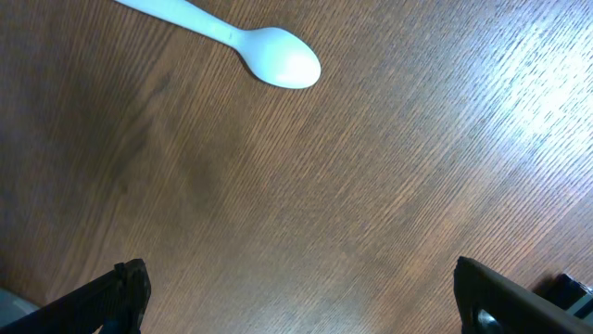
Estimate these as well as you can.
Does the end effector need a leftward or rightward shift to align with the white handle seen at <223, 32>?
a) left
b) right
a
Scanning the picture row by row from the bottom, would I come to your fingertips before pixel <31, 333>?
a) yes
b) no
b
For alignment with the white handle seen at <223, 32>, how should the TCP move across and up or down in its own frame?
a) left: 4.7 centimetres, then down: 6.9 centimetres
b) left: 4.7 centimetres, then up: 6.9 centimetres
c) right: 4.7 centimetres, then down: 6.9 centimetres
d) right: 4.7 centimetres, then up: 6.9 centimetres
b
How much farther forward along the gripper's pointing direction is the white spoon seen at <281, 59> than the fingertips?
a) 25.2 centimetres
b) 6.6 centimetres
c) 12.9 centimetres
c
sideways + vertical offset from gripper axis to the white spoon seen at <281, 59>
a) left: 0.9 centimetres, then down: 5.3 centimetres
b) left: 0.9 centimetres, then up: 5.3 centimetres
b
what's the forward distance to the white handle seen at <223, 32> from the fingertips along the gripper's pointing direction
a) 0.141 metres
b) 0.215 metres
a
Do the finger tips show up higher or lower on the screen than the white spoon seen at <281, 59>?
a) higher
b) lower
b
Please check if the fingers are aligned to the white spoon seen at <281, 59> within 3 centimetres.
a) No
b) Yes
a
